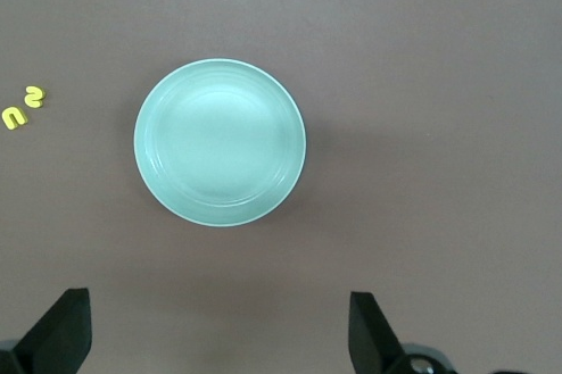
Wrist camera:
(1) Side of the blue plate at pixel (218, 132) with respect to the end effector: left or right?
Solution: Left.
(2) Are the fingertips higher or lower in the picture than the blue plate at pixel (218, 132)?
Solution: Lower.
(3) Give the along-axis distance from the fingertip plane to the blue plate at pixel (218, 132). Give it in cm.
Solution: 37.2 cm.
